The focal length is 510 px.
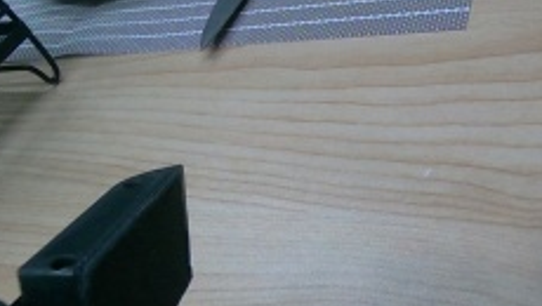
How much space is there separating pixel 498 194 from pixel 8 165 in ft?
0.66

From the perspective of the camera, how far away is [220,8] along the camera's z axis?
249 mm

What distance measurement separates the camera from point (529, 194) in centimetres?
12.8

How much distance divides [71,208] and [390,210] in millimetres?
119

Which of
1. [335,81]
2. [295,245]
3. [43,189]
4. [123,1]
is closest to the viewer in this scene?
[295,245]

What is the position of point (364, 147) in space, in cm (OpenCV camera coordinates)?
(3.0, -0.2, 16.2)

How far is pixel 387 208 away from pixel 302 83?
0.07 metres

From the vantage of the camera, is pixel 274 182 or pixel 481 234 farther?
pixel 274 182

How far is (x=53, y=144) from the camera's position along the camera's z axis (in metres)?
0.23

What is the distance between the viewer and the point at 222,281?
0.483 ft

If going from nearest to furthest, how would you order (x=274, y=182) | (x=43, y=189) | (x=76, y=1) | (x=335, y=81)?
(x=274, y=182) < (x=335, y=81) < (x=43, y=189) < (x=76, y=1)

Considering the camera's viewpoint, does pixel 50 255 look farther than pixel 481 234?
No

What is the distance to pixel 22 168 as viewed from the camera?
228 mm

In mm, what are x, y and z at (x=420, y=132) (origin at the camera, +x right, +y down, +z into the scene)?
(47, -6, 157)

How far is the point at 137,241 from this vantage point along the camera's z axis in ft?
0.26

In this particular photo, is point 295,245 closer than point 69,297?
No

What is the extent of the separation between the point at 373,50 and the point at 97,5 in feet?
0.62

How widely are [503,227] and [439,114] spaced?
0.155 feet

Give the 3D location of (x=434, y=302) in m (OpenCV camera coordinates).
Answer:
(0.040, 0.036, 0.118)

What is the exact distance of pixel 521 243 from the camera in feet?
0.39

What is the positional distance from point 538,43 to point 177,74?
14.8 cm

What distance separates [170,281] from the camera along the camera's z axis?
94 millimetres

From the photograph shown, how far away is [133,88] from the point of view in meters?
0.24
